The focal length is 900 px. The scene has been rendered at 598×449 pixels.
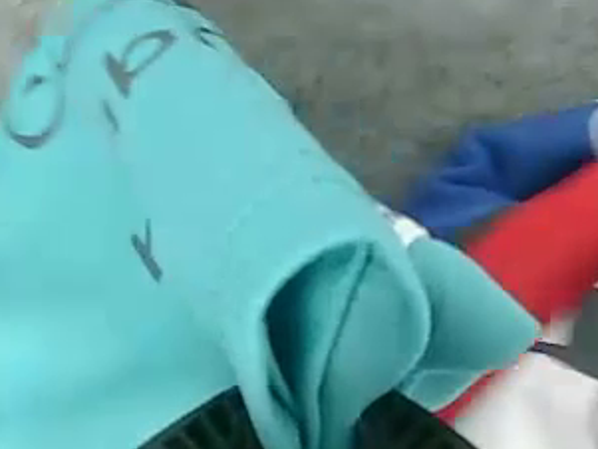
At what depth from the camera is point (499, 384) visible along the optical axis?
18.1 centimetres

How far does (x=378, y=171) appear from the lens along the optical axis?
0.846 ft

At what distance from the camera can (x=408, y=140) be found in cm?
25.9

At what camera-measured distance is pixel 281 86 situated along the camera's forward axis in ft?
0.858

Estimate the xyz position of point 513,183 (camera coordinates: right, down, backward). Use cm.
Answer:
(5.7, -1.1, -23.7)

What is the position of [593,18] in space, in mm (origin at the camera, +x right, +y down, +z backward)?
(88, -62, -268)

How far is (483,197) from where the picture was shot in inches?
8.89

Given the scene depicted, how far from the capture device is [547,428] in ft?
0.584

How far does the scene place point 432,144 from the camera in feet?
0.852

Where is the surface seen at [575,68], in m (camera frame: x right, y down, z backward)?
(0.082, -0.046, -0.265)

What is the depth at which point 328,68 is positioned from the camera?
0.262 m

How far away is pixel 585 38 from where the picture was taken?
26.7cm
